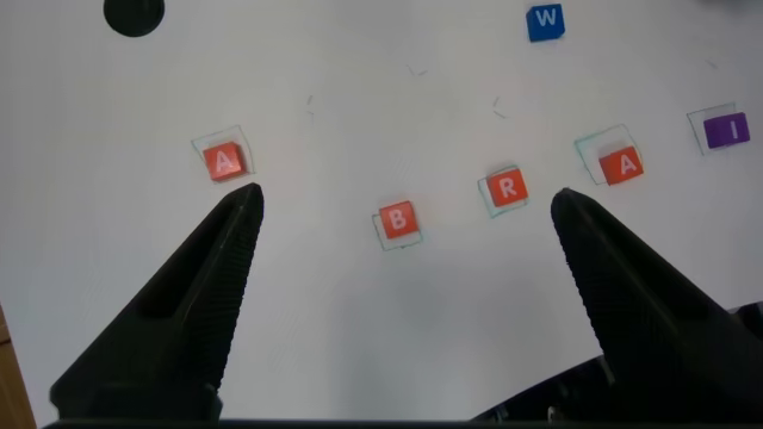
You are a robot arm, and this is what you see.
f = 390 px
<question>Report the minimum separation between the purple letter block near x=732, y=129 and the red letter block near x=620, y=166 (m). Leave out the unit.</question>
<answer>0.082</answer>
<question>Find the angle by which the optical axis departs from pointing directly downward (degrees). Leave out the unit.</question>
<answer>4</answer>
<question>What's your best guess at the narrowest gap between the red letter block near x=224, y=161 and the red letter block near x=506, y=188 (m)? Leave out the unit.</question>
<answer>0.230</answer>
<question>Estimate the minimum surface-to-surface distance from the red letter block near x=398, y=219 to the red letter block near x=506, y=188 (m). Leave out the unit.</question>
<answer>0.075</answer>
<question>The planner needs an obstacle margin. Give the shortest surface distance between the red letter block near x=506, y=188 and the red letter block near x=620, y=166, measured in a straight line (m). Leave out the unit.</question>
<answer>0.081</answer>
